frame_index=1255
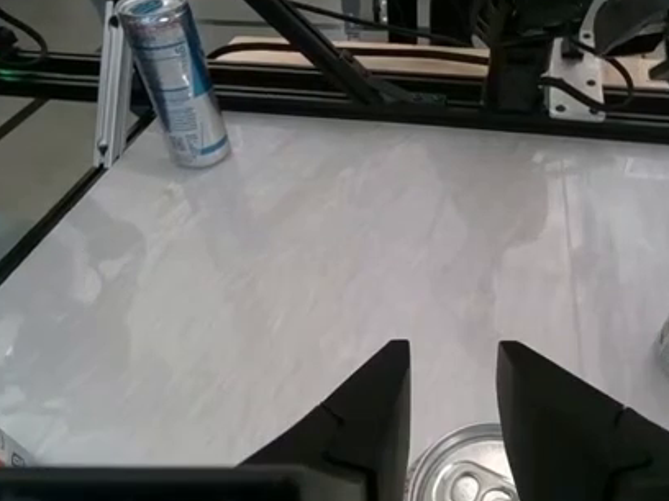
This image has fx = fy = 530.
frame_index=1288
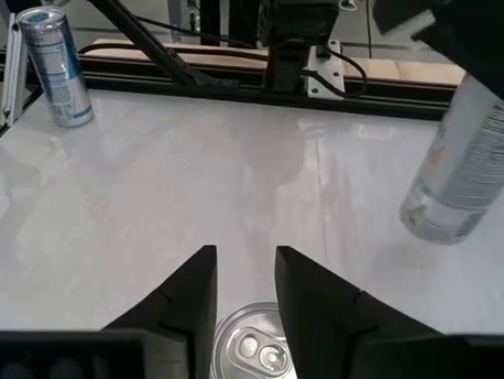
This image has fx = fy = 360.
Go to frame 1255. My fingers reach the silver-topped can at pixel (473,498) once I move 9 mm right, 60 mm down and 26 mm forward.
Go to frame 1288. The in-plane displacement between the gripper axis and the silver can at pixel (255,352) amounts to 8 mm right and 60 mm down.
